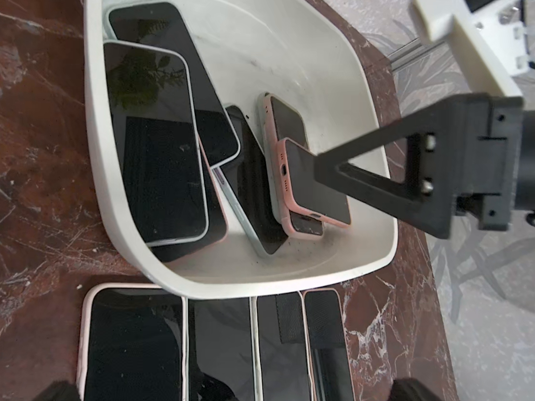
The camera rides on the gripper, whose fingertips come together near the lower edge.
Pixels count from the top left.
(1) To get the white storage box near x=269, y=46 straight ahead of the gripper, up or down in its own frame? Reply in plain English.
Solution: For pointing at the white storage box near x=269, y=46, the required vertical shift in the gripper's frame is up.
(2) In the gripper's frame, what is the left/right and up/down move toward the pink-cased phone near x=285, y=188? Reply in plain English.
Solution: To line the gripper up with the pink-cased phone near x=285, y=188 in its own frame, it should move 5.2 cm to the right and 3.7 cm down.
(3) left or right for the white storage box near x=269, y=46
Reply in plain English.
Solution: To bring the tool in line with the white storage box, nudge it right.
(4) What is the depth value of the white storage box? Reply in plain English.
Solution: Along the camera's viewing axis, the white storage box is 39.9 cm out.
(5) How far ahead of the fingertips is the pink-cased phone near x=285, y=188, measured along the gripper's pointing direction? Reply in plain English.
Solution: For the fingertips to be even with the pink-cased phone near x=285, y=188, the arm must advance 23.4 cm.
